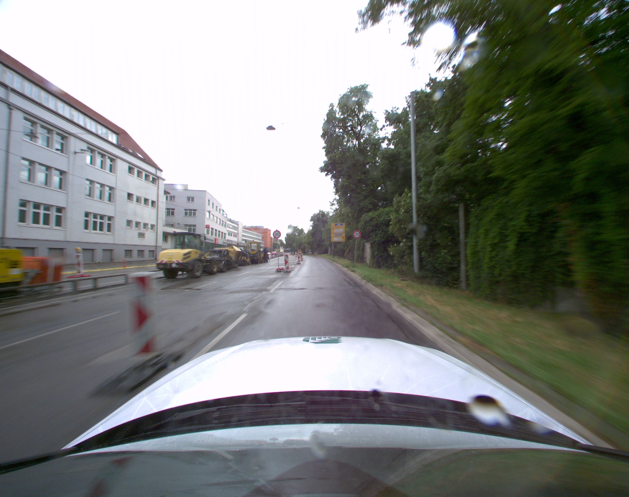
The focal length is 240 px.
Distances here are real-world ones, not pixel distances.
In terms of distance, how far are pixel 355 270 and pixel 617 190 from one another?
436 inches

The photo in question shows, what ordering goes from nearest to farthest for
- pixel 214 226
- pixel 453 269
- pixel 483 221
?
pixel 483 221
pixel 453 269
pixel 214 226

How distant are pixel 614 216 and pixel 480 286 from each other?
5043 millimetres

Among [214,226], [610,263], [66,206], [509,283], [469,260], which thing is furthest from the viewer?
[214,226]

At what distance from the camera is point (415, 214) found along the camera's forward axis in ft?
45.2

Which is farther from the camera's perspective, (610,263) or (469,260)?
(469,260)

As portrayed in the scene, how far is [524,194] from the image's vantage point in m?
6.32

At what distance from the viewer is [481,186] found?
11.1m

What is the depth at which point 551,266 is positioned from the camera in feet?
25.1

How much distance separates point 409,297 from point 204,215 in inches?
2462

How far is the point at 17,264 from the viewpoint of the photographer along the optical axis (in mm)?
7183

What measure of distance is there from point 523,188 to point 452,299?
3469mm

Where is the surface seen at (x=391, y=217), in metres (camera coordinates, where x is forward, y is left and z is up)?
(14.41, -4.43, 1.80)

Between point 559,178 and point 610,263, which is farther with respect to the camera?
point 559,178

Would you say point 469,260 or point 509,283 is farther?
point 469,260

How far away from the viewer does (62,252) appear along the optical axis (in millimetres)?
24426

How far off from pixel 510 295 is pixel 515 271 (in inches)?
34.9

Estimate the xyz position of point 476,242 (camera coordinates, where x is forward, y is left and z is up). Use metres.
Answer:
(10.04, -6.73, 0.19)

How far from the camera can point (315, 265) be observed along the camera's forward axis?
866 inches

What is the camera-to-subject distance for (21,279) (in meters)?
7.31

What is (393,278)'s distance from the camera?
10587 millimetres

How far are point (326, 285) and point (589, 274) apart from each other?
7565 millimetres

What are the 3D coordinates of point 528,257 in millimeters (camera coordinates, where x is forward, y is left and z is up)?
(7980, -7111, -339)
